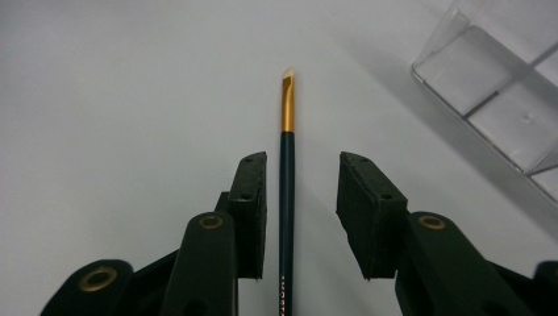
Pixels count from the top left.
Prompt: How far back from the lens is the thin dark brush seen at (286, 191), in cm? Roughly is fine.
Response: 14

Prompt: How far back from the lens is point (370, 57), in cm? Roughly is fine.
Response: 17

Prompt: How far back from the lens is point (233, 102), in cm? Roughly is fine.
Response: 17

Prompt: How far back from the lens is point (142, 78), in cm? Roughly is fine.
Response: 17

Prompt: How far back from the lens is point (42, 281), in cm? Roughly is fine.
Response: 14

Prompt: How far back from the lens is point (284, 49), in cm? Roughly is fine.
Response: 18

Prompt: what's the real distance the thin dark brush seen at (286, 191) to point (142, 78)
(Unit: cm) Roughly is fine.
Response: 11

